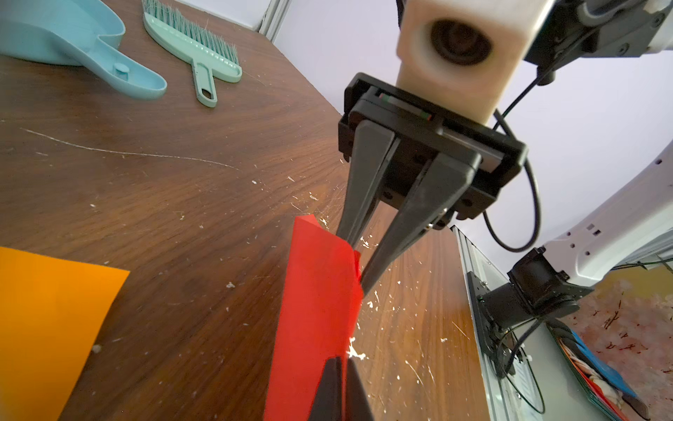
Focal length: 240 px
Which of the blue dustpan @ x=71, y=32 or the green hand brush @ x=199, y=47 does not have the other one to its right, from the camera's view?
the green hand brush
If the blue dustpan @ x=71, y=32 rolls and bumps the green hand brush @ x=199, y=47, does the green hand brush @ x=199, y=47 get pushed right or left as the camera sees it?
right
Considering only the green hand brush @ x=199, y=47 and the blue dustpan @ x=71, y=32, is the blue dustpan @ x=71, y=32 in the foreground or the background?
the foreground
Of the statements the green hand brush @ x=199, y=47 is nearer or the blue dustpan @ x=71, y=32 is nearer, regarding closeness to the lens, which one holds?
the blue dustpan is nearer
In normalised coordinates running from -1 at the right edge to +1 at the left edge, is the paper @ x=57, y=295's horizontal coordinate positive or negative?
positive
